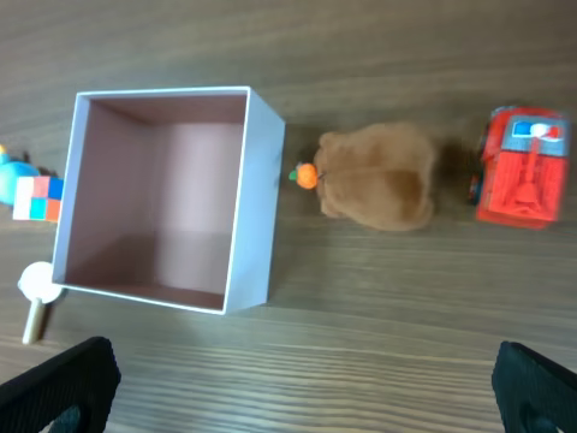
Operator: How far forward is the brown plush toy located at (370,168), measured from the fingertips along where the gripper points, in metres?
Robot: 0.224
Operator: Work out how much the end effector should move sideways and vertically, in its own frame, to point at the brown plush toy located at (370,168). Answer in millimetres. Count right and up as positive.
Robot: (51, -24)
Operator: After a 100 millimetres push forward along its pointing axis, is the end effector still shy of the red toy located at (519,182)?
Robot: Yep.
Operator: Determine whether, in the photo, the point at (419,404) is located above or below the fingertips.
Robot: Below.
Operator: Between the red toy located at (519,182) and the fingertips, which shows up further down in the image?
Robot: The fingertips.
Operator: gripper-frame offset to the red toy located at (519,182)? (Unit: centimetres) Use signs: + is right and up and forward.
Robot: (15.8, -2.6, 20.0)
